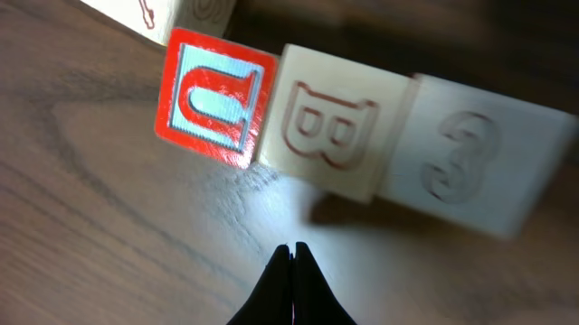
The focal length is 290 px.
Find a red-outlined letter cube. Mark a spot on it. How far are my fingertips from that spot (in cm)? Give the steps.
Where the fingertips would meet: at (286, 268), depth ≈ 9.5 cm
Red-outlined letter cube: at (220, 72), depth ≈ 7.1 cm
Ahead = object depth - fingertip depth = 7.1 - 9.5 = -2.4 cm
Right of the fingertips ≈ -1.6 cm
Down from the fingertips ≈ -5.6 cm
Straight-line distance = √(ahead² + right² + down²) = √((-2.4)² + (-1.6)² + (-5.6)²) = 6.3 cm
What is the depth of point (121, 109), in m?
0.118
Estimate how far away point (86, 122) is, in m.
0.124
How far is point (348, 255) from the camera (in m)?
0.107
